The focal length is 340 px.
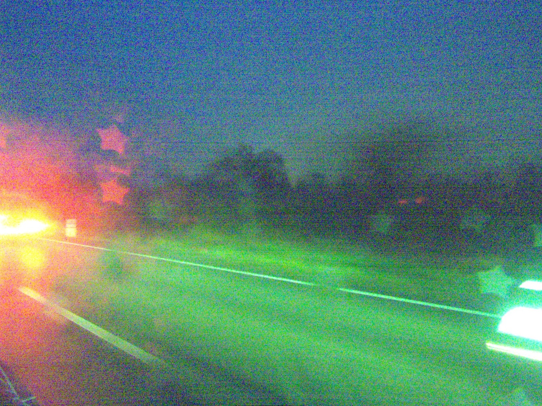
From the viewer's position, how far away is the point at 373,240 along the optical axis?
394 inches

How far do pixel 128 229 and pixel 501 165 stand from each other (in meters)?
17.4

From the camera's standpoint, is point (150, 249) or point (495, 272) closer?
point (495, 272)

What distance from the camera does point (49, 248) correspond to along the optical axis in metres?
13.1

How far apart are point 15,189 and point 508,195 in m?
41.8

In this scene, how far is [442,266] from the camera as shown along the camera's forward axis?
26.8 feet

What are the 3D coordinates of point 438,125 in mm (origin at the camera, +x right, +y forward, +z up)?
(4516, 9135, 2035)

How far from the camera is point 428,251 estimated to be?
28.5 ft

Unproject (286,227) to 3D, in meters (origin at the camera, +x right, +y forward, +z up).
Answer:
(0.53, 11.66, -0.81)

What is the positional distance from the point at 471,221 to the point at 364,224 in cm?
267

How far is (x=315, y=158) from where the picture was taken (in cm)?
1201

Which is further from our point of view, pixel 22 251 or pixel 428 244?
pixel 22 251

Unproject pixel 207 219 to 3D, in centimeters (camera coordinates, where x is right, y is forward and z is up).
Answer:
(-257, 1364, -65)

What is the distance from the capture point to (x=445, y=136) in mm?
9112

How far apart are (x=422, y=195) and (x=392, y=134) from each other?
226 cm

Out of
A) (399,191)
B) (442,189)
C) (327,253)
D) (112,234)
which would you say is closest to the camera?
(442,189)

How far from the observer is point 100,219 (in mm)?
19629

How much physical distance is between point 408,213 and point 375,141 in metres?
2.35

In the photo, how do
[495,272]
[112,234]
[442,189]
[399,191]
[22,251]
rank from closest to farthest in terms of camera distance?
[495,272] < [442,189] < [399,191] < [22,251] < [112,234]

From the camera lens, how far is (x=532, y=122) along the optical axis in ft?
25.3

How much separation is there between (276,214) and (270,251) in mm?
1283

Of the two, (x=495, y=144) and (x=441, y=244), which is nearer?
(x=495, y=144)

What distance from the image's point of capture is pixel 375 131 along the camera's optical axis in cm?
1019
